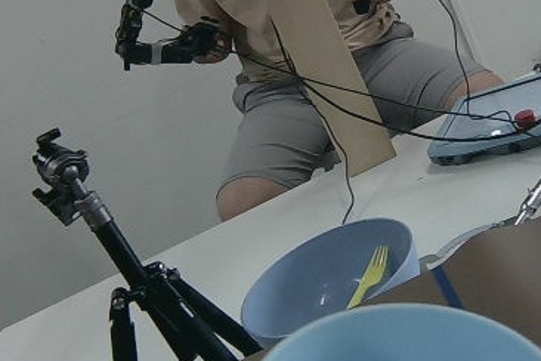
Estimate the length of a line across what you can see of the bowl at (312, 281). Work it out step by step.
Real size ~ 19.4 cm
Edges: (242, 316), (411, 234)
Size in pixels = sqrt((411 - 242)**2 + (316 - 234)**2) = 188 px
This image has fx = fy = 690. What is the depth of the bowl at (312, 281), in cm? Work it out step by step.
Distance = focal length * real size / size in pixels = 690 * 19.4 / 188 = 71.2 cm
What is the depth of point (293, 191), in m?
1.285
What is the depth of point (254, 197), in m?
1.325
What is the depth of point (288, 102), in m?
1.540
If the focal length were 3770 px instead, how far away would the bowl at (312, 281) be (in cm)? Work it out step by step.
Distance = focal length * real size / size in pixels = 3770 * 19.4 / 188 = 389.0 cm
